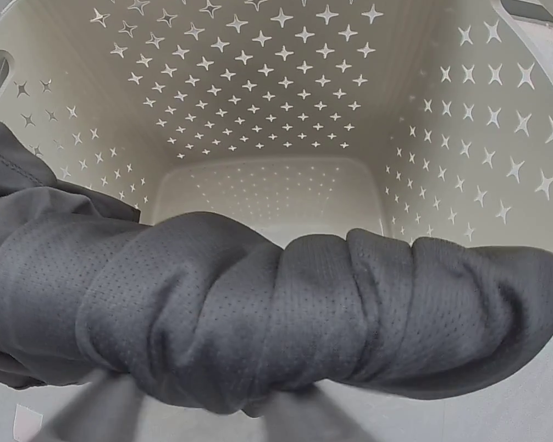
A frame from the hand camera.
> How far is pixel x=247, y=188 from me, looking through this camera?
16.7 inches
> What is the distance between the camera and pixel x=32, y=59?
6.2 inches
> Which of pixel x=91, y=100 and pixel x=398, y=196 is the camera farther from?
pixel x=398, y=196
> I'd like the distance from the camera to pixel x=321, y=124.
13.7 inches
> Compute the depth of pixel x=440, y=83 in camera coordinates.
8.8 inches
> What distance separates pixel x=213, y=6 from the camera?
7.6 inches
